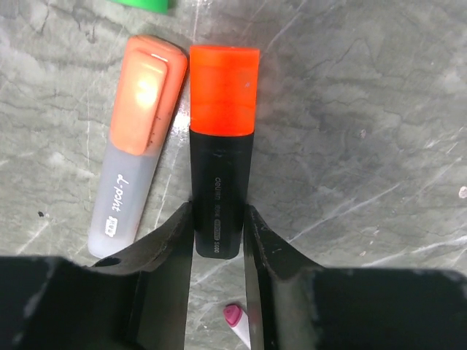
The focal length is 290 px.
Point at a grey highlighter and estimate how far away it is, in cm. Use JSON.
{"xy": [127, 197], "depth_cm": 13.6}
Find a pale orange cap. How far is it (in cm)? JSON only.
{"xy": [147, 95], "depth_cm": 10.8}
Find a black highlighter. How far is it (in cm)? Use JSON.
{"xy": [219, 182], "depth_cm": 12.5}
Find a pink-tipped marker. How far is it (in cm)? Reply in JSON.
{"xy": [236, 317], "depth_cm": 18.3}
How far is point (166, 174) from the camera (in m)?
0.145
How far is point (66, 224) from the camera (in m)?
0.164
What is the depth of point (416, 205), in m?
0.146
